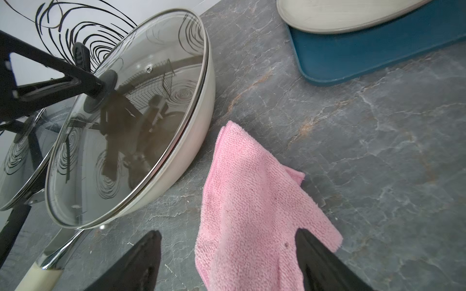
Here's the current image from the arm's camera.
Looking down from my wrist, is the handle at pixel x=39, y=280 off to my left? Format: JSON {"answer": true}
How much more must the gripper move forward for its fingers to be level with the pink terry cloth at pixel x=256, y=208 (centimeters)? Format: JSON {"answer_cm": 4.8}
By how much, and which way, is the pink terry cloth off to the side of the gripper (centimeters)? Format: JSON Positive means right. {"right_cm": 2.5}
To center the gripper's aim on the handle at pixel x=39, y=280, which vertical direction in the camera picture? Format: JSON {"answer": "down"}
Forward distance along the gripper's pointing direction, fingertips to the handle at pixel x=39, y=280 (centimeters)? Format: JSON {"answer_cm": 2.7}
